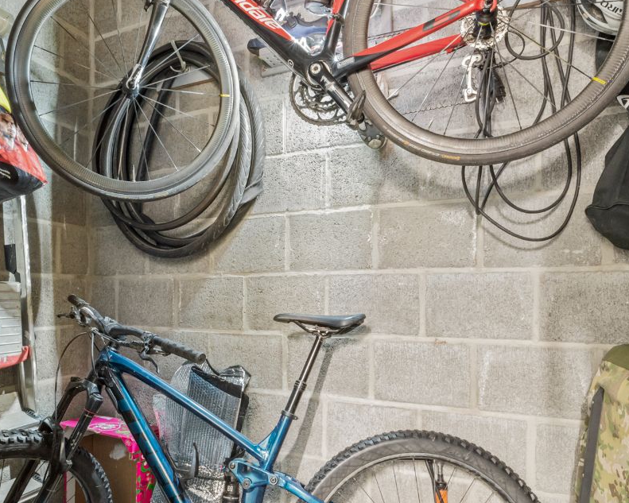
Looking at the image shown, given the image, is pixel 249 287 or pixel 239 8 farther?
pixel 249 287

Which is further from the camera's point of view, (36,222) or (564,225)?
(36,222)

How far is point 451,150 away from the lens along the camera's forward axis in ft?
4.26

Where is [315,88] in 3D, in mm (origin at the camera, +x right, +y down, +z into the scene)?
(-6, -464, 1412)

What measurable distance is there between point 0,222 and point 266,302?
1.05 metres

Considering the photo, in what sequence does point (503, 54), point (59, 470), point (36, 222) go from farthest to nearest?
point (36, 222) > point (503, 54) > point (59, 470)

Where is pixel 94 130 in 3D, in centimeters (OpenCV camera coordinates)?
(-102, -55, 212)

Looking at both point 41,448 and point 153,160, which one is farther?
point 153,160

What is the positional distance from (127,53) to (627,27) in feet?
6.08

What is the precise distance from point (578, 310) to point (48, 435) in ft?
5.32

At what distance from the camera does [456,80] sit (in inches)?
62.9

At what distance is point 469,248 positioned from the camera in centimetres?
154

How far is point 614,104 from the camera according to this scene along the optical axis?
142cm

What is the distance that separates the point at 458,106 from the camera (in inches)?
63.0

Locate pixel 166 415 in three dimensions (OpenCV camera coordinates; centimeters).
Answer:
(-51, 57, 154)

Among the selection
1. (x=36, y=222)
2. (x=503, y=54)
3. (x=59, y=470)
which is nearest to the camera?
(x=59, y=470)

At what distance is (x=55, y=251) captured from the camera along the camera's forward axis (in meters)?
1.93

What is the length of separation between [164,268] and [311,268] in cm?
66

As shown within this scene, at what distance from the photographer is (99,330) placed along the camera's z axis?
4.48 feet

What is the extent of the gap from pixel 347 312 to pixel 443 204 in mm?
472

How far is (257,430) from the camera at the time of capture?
171cm

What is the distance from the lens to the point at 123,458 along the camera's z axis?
1.64 metres

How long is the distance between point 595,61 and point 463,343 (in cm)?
88
